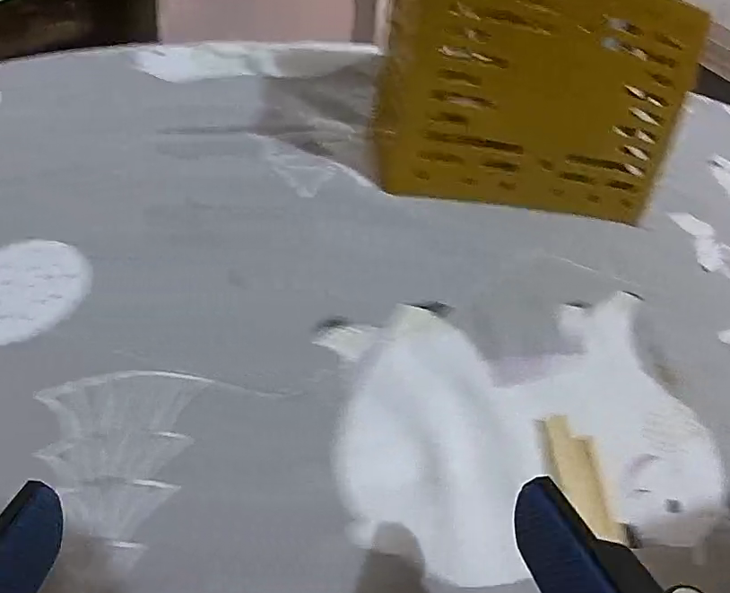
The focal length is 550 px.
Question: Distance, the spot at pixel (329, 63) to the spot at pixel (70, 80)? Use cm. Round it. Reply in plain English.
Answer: Around 18 centimeters.

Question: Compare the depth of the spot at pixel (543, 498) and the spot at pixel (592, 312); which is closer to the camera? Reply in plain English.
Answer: The spot at pixel (543, 498) is closer.

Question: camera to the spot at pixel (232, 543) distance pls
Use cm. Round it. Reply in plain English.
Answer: Somewhere near 13 centimeters.

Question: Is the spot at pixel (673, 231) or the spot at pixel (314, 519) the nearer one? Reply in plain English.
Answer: The spot at pixel (314, 519) sits closer.

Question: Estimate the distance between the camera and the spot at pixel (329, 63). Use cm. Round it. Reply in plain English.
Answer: That's 37 centimeters.

